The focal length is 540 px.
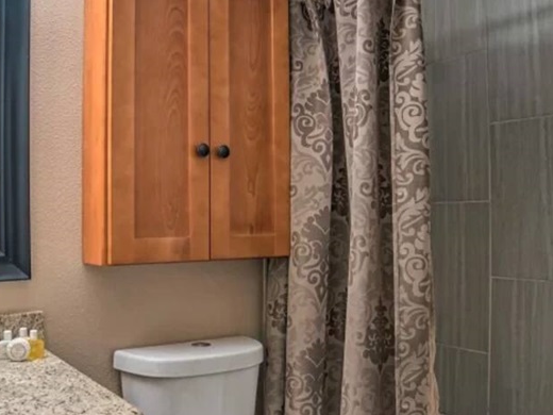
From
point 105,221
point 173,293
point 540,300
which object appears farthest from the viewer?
point 540,300

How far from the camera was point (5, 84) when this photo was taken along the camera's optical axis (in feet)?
4.42

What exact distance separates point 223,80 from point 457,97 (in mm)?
1083

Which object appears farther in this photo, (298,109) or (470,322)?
(470,322)

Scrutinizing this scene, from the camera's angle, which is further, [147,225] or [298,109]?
[298,109]

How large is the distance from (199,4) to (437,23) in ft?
3.89

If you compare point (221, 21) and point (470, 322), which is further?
point (470, 322)

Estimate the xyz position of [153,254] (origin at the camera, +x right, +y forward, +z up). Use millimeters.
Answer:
(-336, 1423, -130)

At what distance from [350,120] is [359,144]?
0.13 m

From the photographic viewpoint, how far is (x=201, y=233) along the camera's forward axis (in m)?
1.52

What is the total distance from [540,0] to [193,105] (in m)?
1.32

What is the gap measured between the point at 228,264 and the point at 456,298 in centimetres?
98

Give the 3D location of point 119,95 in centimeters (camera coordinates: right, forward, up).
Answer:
(-41, 139, 29)

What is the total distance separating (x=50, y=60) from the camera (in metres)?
1.44

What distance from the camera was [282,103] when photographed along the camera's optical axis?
67.6 inches

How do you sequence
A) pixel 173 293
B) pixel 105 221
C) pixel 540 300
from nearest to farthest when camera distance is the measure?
pixel 105 221, pixel 173 293, pixel 540 300

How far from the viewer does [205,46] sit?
1.57 meters

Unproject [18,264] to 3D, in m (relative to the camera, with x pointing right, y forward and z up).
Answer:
(-0.68, 1.34, -0.15)

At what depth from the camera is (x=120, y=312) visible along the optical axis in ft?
5.02

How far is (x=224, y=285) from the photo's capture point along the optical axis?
1.77m

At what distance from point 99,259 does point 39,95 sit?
1.53 ft

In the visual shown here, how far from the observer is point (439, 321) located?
2.29m

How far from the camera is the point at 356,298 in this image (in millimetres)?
1522
